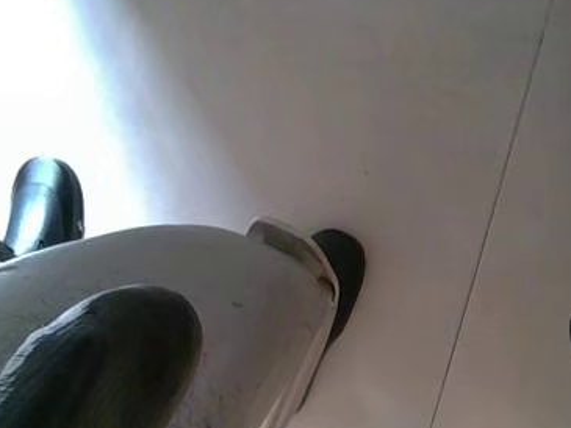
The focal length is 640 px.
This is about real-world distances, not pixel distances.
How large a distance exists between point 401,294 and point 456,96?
0.681 ft

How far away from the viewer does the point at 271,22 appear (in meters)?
0.655

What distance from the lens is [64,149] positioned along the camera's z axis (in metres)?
0.679

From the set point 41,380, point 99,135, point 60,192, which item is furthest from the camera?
point 99,135

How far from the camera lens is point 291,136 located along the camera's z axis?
647 millimetres

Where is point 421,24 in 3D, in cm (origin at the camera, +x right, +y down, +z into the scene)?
(13.9, -19.1, 63.4)

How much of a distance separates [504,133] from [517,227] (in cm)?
9.5

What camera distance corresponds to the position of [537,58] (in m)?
0.615

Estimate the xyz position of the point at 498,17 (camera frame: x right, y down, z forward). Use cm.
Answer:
(21.4, -19.7, 62.3)

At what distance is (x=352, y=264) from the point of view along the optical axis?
60.9 centimetres

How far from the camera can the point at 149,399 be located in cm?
9.0

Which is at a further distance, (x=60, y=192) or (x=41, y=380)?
(x=60, y=192)

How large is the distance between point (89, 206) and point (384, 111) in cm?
31.8

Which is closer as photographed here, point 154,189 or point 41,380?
point 41,380

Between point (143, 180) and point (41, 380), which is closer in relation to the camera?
point (41, 380)

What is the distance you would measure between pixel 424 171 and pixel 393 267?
10.3 centimetres

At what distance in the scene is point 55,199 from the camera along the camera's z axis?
1.902ft

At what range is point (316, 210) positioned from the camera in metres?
0.640

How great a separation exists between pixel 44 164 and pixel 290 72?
24.9 centimetres

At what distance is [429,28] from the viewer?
2.077 feet

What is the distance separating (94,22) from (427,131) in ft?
1.183

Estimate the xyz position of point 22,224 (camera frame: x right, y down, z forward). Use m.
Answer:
(-0.237, 0.010, 0.598)

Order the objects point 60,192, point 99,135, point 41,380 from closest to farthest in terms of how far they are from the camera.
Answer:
point 41,380
point 60,192
point 99,135
